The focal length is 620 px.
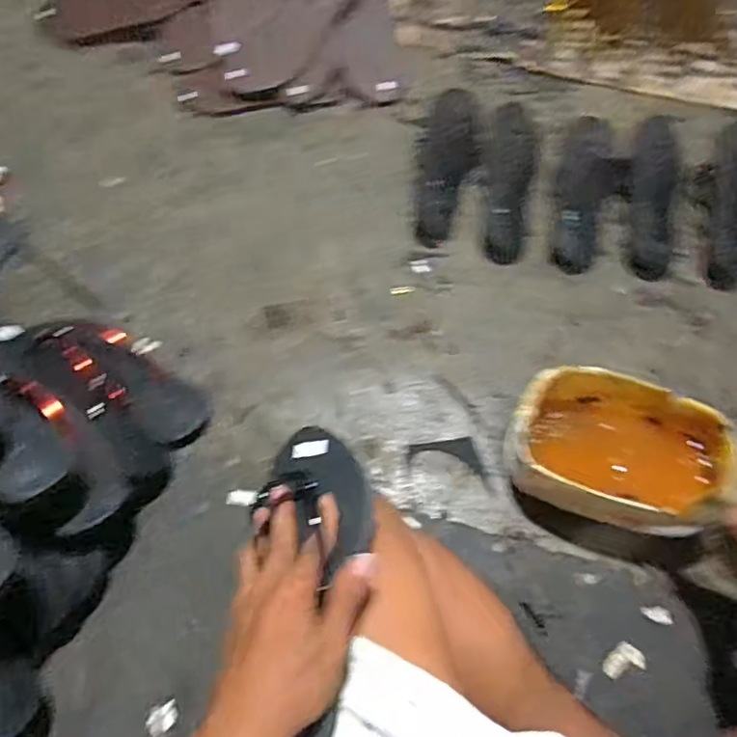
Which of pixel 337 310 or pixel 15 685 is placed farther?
pixel 337 310

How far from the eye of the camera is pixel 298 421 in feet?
2.240

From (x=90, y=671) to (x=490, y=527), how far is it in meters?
0.405

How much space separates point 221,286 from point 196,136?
26.0cm

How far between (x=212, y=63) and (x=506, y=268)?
1.772ft

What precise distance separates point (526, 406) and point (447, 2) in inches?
28.34

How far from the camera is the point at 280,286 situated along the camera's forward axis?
779 millimetres

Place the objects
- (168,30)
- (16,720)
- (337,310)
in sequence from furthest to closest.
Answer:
(168,30)
(337,310)
(16,720)

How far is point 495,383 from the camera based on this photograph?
71.0 centimetres

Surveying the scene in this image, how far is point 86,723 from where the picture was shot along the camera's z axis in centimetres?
56.4

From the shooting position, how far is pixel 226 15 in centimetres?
92.1

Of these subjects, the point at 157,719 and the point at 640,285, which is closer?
the point at 157,719

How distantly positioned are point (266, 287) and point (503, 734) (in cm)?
54.4

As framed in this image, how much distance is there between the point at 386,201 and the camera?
80.6 cm

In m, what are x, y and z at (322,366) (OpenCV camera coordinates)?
(-0.052, -0.003, 0.710)

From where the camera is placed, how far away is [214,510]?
0.649 metres

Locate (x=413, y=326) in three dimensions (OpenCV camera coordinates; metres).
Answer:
(0.053, -0.050, 0.736)

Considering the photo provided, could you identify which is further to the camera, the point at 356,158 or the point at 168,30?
the point at 168,30

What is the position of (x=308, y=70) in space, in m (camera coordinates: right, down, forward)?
(-0.086, -0.426, 0.891)

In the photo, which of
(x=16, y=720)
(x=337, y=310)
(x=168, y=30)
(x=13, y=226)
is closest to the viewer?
(x=16, y=720)

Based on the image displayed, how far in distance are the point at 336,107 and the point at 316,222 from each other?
0.198 m

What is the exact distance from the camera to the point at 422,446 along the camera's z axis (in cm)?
67.3

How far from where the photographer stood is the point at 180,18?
0.953m
